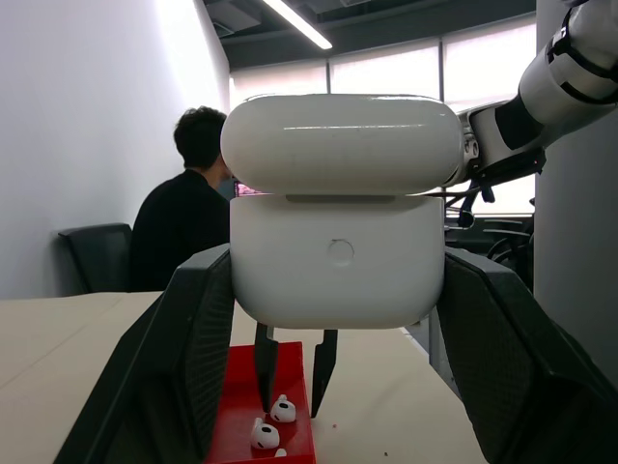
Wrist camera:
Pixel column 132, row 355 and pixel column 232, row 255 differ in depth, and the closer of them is pixel column 132, row 355.
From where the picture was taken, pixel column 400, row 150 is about 7.5 cm away.
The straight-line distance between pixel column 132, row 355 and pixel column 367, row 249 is 5.0 cm.
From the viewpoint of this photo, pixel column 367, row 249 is 8.5 cm away.
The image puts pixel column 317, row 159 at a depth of 7.5 cm.
